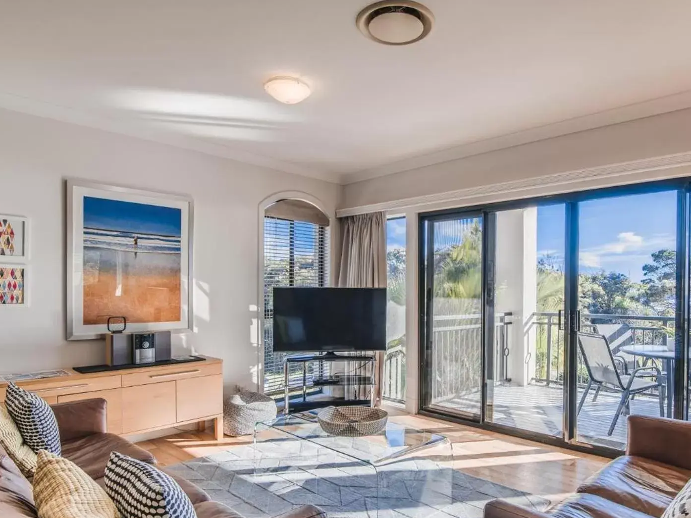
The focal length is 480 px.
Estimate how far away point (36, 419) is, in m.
2.297
